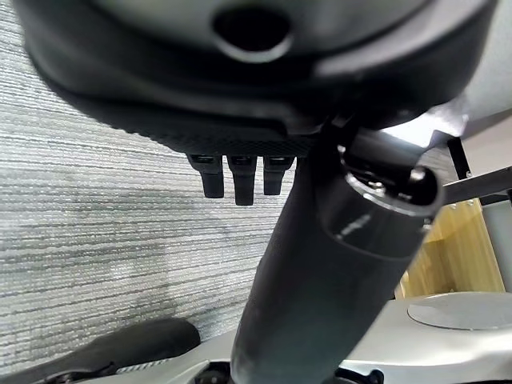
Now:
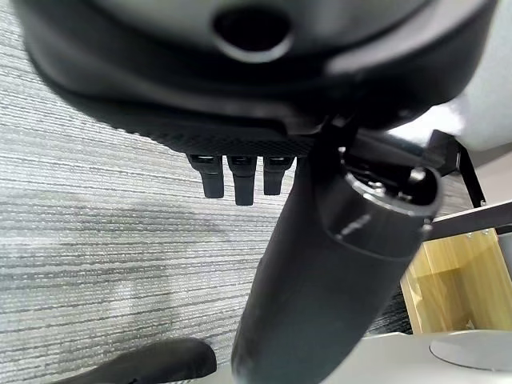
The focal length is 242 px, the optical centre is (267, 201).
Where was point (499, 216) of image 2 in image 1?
[484, 186]
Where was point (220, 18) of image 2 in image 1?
on the gripper
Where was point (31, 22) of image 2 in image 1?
on the gripper
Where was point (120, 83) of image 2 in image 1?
on the gripper
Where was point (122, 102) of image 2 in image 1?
on the gripper
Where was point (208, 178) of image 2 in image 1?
on the gripper
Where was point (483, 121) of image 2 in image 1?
[472, 90]
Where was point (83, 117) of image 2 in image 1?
hidden
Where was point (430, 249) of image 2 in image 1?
hidden
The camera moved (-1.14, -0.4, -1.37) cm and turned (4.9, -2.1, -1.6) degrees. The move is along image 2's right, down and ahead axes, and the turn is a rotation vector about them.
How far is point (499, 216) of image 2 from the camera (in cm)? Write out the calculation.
Match in image 1: (484, 186)
Lens distortion: small
With the camera's turn undone = (484, 186) rotated by (-4.9, 2.1, 1.6) degrees = (500, 213)
Shift in y = 213 − 216 = -3 px, too small to triangulate
Depth by eye ≈ 25.8 cm
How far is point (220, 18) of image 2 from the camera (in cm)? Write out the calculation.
Match in image 1: it moves with the camera, so can't triangulate
Depth by eye ≈ 3.8 cm
